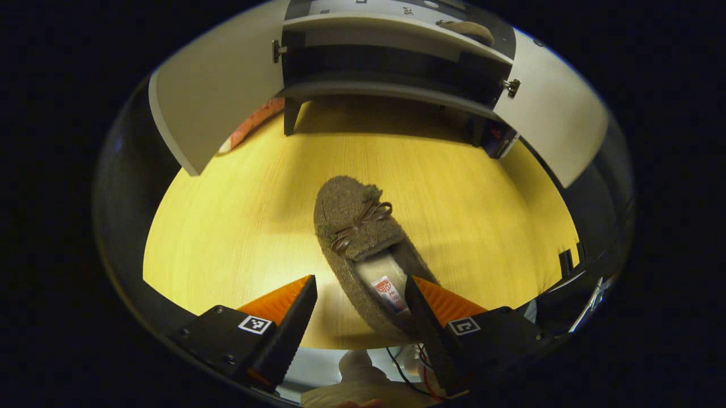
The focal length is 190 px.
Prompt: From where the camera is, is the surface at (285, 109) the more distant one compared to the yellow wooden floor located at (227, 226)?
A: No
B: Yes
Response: B

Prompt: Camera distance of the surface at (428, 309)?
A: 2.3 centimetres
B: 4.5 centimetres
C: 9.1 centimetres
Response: C

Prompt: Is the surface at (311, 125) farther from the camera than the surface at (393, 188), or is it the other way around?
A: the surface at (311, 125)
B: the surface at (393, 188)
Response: A

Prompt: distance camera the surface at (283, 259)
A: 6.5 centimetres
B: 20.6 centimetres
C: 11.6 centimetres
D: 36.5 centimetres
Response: B

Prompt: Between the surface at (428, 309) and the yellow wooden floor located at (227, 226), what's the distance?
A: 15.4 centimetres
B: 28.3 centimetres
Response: B

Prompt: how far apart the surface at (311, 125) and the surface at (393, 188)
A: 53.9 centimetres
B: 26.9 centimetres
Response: B

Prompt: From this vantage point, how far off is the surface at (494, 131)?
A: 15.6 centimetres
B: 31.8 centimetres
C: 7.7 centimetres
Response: B

